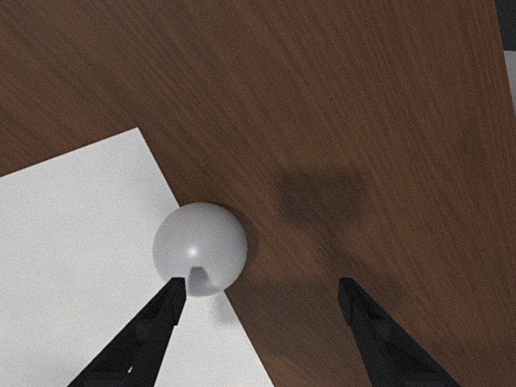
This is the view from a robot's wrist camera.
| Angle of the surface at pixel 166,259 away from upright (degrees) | 41 |
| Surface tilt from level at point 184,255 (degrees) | 37 |
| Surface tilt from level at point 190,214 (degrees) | 83 |
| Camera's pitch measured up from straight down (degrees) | 30 |
